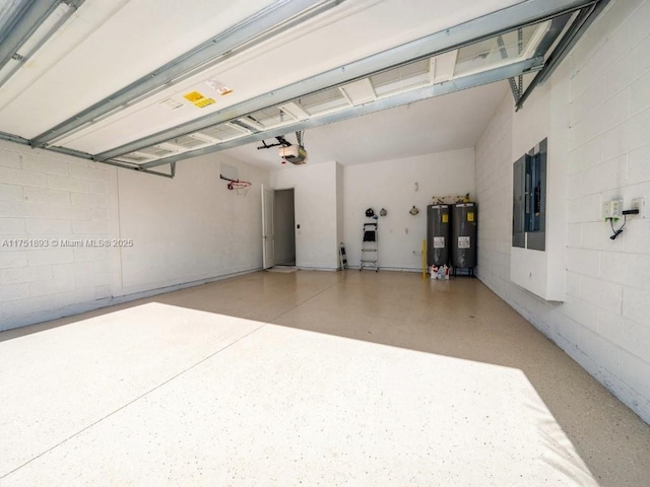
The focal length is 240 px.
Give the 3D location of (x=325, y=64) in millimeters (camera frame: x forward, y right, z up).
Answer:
(1841, 4, 1375)

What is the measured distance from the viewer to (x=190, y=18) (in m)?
1.45

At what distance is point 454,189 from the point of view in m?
5.73

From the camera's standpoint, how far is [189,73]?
1.89 m

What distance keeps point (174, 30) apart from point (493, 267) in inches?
192

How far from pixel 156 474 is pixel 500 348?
8.24ft

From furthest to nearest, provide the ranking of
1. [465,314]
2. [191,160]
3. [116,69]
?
[191,160] > [465,314] > [116,69]

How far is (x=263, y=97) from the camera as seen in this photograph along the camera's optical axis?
2.21 meters

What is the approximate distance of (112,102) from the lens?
2.22m

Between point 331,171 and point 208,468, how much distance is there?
6.13 meters

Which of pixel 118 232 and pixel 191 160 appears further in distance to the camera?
pixel 191 160

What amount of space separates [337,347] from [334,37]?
2395 millimetres

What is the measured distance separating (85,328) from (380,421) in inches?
135

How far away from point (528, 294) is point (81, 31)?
14.6ft

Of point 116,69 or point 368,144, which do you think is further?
point 368,144

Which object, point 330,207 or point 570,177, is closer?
point 570,177

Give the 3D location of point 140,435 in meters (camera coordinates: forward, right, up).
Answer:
(1.26, -0.97, -1.01)

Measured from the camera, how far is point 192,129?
2771mm

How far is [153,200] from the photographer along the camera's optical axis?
4301 millimetres

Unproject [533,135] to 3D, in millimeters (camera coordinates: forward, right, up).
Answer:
(2381, 2070, 1073)

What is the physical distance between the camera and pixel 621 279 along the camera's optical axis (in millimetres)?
1490

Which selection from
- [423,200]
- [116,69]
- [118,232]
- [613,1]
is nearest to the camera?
[613,1]

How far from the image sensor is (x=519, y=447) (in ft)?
3.78
